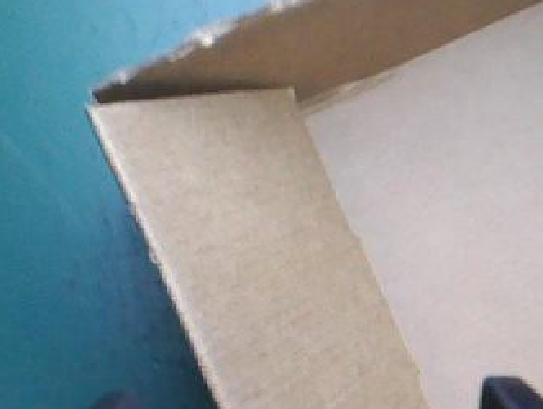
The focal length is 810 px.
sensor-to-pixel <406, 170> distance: 34.1 cm
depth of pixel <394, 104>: 34.5 cm
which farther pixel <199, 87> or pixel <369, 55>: pixel <369, 55>
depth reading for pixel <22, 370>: 32.7 cm
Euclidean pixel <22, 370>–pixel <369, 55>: 18.4 cm
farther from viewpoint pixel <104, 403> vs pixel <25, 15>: pixel <25, 15>
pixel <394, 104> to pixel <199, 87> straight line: 12.5 cm
